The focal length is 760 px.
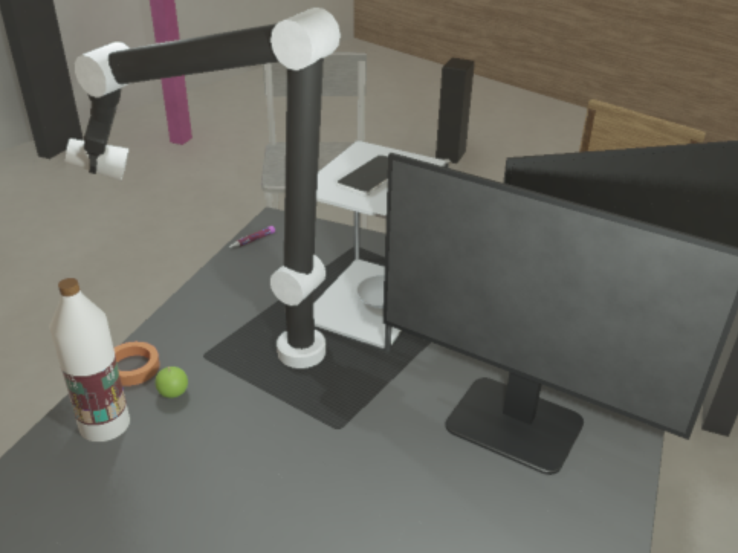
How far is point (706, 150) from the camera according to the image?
1.33 m

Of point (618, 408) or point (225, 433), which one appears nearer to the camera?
point (618, 408)

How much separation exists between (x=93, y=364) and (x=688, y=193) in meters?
1.08

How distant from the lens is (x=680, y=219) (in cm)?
140.6

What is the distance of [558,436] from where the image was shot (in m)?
1.36

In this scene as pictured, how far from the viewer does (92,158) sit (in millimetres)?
1473

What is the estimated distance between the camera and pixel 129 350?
153.1cm

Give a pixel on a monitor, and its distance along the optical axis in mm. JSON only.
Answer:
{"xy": [555, 306], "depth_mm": 1217}

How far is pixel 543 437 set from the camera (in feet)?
4.45

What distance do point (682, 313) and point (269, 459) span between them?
0.71 meters

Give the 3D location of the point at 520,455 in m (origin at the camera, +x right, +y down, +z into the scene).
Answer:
(0.264, 0.313, 1.321)

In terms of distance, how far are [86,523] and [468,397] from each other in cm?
69.7

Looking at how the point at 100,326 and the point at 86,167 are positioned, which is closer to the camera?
the point at 100,326

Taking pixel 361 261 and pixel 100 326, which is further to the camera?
pixel 361 261

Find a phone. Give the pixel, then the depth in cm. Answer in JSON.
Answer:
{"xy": [365, 176], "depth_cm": 150.4}

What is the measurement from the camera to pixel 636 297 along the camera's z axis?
113.3 centimetres

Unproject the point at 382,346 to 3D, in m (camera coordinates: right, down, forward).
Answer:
(0.028, 0.143, 1.567)

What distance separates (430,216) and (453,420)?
0.39m

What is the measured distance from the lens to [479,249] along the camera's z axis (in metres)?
1.24

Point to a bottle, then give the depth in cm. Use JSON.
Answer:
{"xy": [89, 364], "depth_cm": 125.0}
